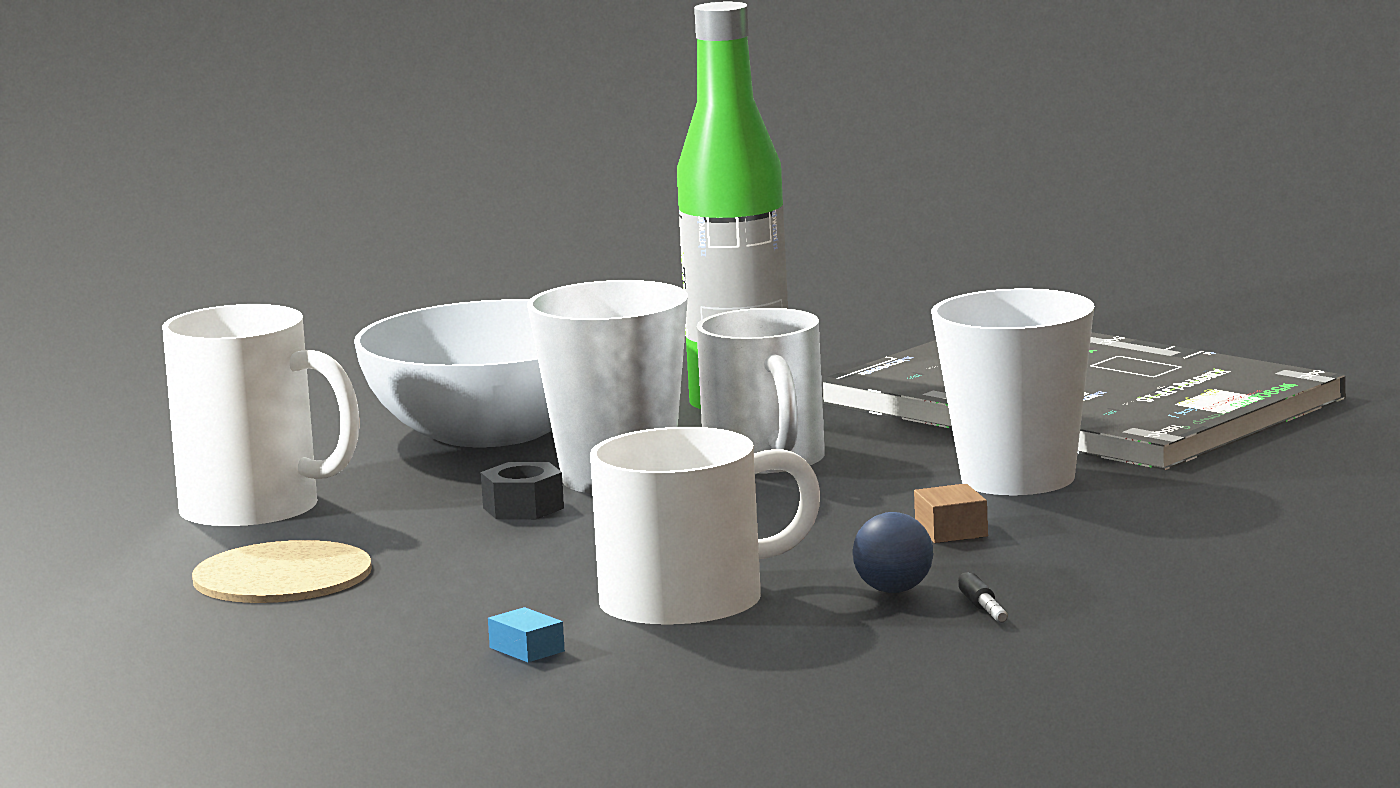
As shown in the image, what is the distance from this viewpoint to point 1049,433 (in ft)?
7.054

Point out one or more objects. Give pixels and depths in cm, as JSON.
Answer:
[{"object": "coaster", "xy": [281, 571], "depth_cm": 208.5}, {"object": "mug", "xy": [248, 414], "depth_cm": 216.5}]

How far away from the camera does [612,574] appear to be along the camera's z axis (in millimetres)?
1992

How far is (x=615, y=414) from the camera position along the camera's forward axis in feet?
7.162

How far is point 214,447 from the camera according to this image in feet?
7.120

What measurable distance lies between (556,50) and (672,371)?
4.351ft

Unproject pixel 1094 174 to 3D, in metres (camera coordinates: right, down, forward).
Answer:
(0.281, -0.156, 2.905)

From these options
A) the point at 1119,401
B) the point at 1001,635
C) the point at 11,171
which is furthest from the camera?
the point at 11,171

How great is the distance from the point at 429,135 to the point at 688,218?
0.864 metres

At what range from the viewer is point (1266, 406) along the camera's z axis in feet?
7.388

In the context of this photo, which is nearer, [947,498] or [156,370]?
[947,498]

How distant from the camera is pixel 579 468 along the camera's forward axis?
7.226 feet

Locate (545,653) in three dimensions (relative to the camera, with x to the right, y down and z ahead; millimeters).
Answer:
(-74, 124, 1945)

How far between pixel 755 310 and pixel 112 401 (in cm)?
42.4

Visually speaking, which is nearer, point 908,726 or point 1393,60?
point 908,726

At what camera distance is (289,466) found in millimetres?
2184

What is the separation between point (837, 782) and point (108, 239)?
1233mm

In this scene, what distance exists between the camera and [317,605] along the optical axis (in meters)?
2.040
